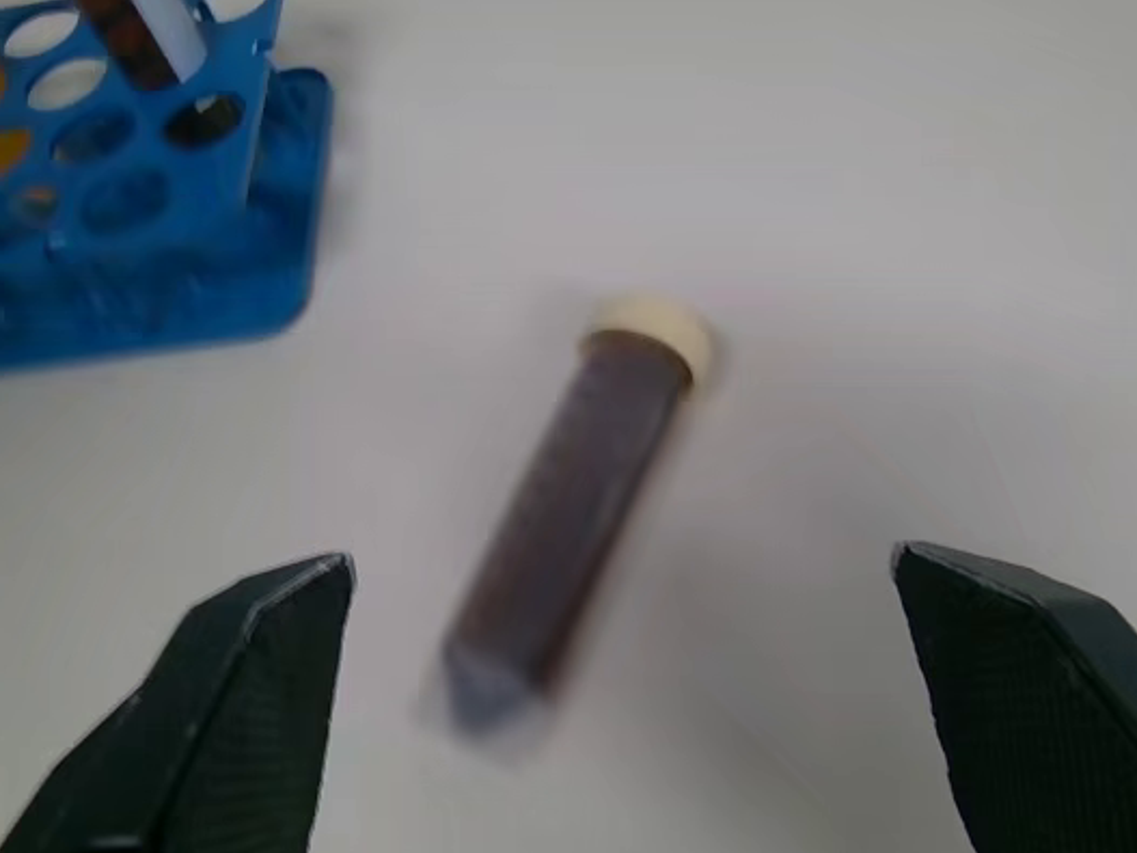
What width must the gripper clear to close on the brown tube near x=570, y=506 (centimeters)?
2.8 centimeters.
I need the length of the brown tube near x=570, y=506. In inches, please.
4.7 inches.
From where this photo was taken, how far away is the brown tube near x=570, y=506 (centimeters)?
19.7 centimeters.
